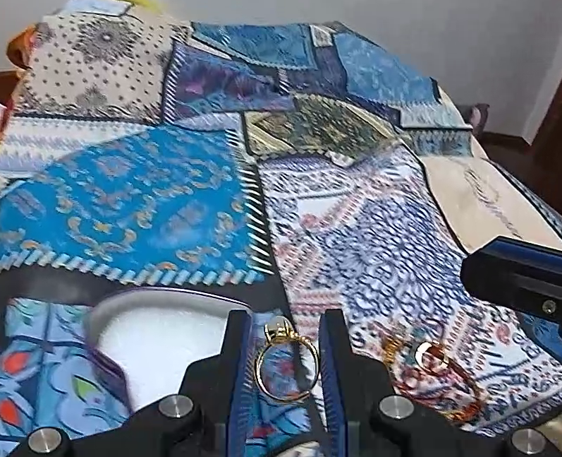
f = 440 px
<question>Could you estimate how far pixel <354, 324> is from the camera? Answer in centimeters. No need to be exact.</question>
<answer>Estimated at 25 cm.</answer>
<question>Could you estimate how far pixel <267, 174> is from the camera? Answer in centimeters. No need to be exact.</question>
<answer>Estimated at 40 cm.</answer>
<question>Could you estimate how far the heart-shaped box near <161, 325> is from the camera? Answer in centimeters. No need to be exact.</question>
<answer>Estimated at 25 cm.</answer>
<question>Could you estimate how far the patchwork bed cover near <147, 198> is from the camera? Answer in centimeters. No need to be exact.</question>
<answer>Estimated at 35 cm.</answer>
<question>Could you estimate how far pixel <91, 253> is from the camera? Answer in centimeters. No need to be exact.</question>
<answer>Estimated at 29 cm.</answer>
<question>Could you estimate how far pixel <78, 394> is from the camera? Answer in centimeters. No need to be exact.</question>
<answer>Estimated at 21 cm.</answer>
